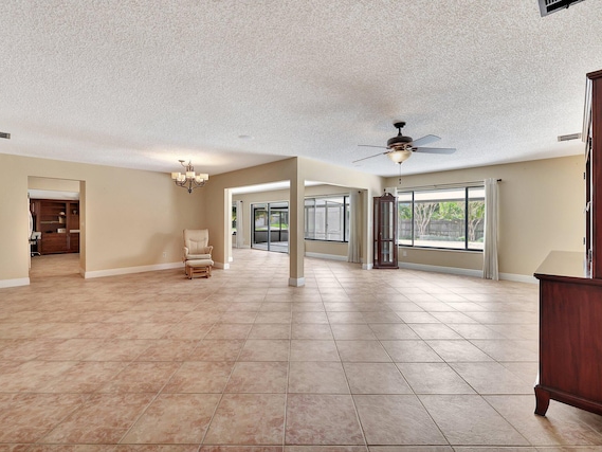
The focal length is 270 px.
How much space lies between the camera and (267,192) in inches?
437

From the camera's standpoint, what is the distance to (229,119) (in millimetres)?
3436

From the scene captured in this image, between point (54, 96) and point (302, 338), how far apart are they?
3668 mm

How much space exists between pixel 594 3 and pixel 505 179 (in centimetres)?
533

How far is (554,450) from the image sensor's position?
1560 mm

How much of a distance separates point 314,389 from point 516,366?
1871mm

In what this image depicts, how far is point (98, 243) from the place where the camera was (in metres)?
6.27

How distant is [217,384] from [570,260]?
10.4ft

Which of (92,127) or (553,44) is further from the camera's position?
(92,127)

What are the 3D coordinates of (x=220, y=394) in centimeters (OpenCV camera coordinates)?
(-61, 127, 204)

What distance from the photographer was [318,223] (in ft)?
31.9

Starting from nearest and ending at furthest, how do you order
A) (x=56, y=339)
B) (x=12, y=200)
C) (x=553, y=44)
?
(x=553, y=44), (x=56, y=339), (x=12, y=200)

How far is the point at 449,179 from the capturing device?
22.8 ft

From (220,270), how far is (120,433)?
5.68 m

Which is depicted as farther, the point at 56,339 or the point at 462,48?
the point at 56,339

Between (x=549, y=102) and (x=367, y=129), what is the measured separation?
6.41 feet

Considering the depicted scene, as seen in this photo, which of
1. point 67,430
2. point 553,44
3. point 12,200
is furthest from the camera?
point 12,200

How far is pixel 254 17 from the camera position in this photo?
1.72 m

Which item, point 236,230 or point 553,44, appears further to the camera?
point 236,230

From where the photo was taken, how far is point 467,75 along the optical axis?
2427mm

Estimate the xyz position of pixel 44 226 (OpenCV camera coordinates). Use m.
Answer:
(-9.68, 0.00, 10.20)

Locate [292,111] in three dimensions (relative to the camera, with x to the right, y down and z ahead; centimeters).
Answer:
(-10, -135, 321)

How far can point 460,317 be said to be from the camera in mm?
3782
